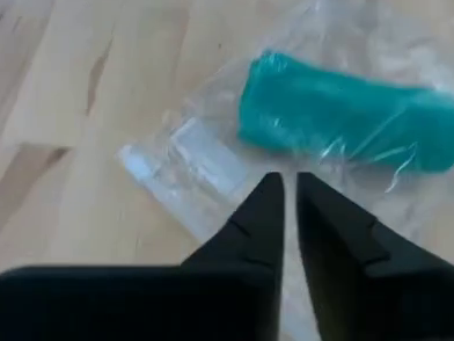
| tool tip to the teal-green ribbed cloth bandage at x=326, y=114 along axis (inches) | 3.4 |
| the teal-green ribbed cloth bandage at x=326, y=114 side-to-side offset (inches; positive means right) | 1.0 |
